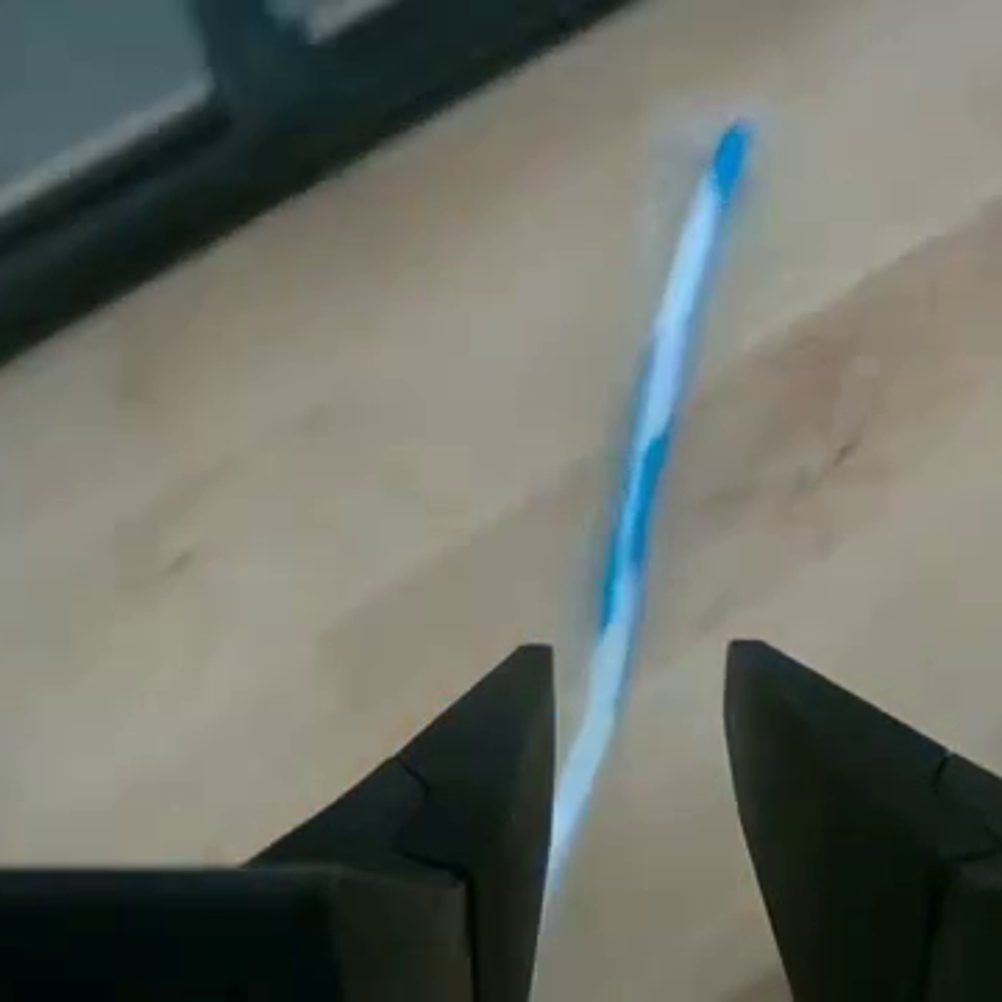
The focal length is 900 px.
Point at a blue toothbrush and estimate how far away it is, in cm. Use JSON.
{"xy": [644, 474], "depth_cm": 18.8}
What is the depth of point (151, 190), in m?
0.199
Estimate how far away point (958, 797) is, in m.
0.067
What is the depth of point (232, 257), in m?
0.213
